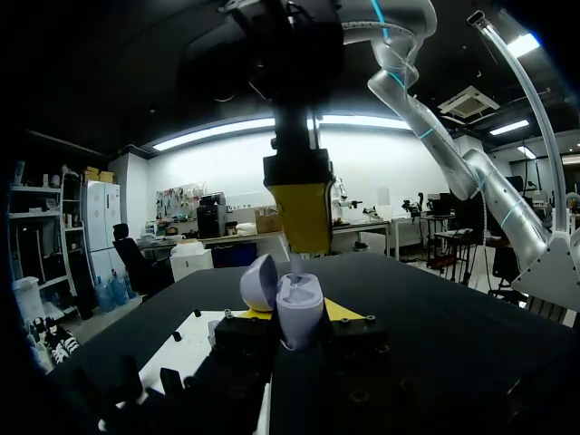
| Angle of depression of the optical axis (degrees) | 1 deg |
